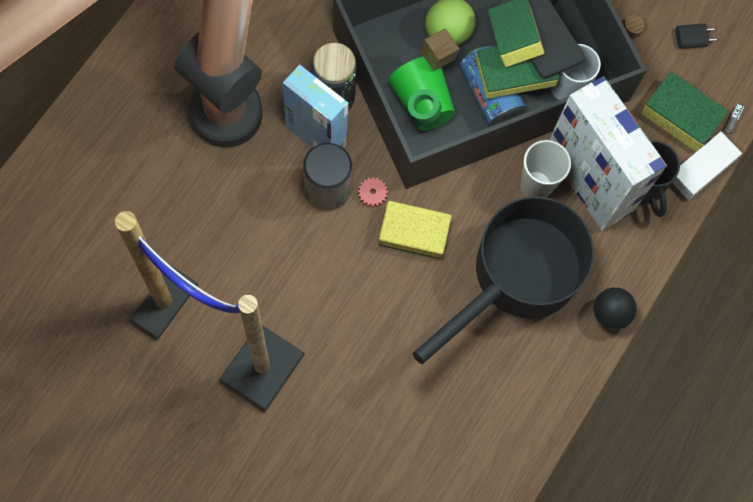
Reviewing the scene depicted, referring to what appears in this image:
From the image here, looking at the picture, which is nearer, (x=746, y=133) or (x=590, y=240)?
(x=590, y=240)

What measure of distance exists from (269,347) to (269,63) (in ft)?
1.56

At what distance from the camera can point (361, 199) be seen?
2.02 metres

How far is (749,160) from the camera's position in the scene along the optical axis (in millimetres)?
2997

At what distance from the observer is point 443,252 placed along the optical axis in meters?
1.98

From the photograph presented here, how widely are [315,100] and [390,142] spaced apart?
17.5cm

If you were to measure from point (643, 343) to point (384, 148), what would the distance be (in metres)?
1.06

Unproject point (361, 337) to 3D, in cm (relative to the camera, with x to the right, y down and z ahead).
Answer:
(-2.2, 13.3, 196.8)

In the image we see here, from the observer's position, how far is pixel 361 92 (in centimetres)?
207.9

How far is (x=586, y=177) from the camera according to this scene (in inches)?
77.72

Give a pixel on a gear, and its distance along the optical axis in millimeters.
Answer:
(369, 196), 2022 millimeters

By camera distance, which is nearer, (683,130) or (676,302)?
(683,130)

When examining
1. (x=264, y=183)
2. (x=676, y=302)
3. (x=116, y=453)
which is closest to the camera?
(x=116, y=453)

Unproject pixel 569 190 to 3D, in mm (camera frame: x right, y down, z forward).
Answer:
(309, -96, 2050)

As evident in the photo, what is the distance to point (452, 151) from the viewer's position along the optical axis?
1.96m

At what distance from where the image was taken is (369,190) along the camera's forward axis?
2025 millimetres

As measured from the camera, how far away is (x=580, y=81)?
6.597ft

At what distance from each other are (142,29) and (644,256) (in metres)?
0.89
